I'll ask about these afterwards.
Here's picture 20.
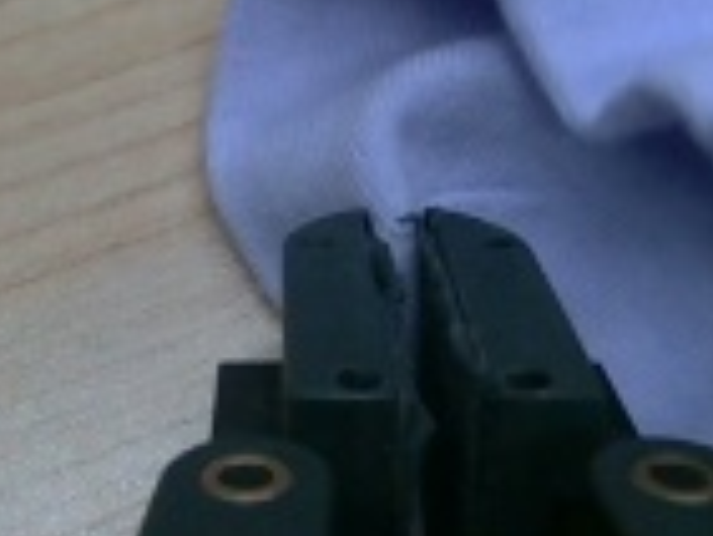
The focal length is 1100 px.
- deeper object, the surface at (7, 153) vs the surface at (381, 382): surface at (7, 153)
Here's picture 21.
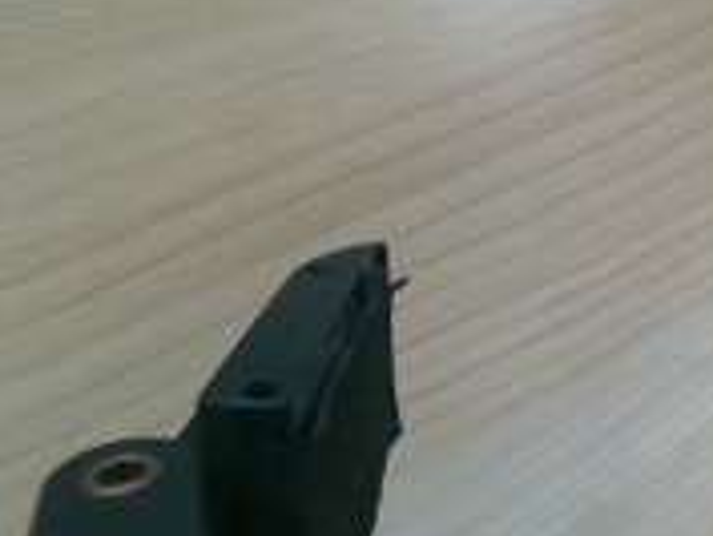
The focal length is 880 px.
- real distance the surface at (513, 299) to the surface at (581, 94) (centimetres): 6.2
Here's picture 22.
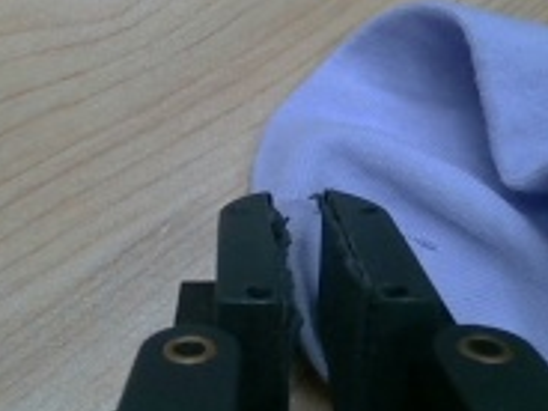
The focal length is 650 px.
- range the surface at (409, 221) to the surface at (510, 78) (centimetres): 3.6
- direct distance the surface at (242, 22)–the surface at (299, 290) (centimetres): 7.3
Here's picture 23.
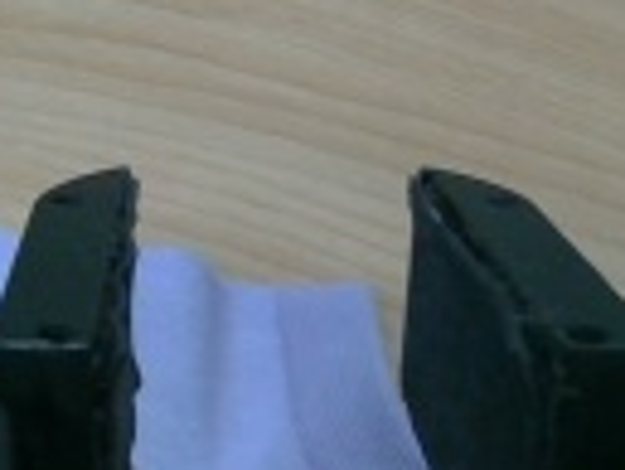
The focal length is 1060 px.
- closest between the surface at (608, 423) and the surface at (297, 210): surface at (608, 423)
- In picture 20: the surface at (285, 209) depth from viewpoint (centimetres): 10.3
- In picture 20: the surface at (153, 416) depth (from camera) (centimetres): 11.1
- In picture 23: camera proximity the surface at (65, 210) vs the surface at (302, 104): surface at (65, 210)
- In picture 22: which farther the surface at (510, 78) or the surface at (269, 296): surface at (510, 78)
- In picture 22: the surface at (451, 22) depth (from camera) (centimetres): 11.9
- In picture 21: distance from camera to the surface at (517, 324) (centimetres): 17.2
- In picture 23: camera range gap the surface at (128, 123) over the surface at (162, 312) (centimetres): 3.5
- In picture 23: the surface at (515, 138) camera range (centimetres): 21.6
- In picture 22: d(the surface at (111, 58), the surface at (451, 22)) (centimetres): 6.8
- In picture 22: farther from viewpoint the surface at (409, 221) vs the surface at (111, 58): surface at (111, 58)
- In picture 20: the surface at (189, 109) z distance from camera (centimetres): 12.7
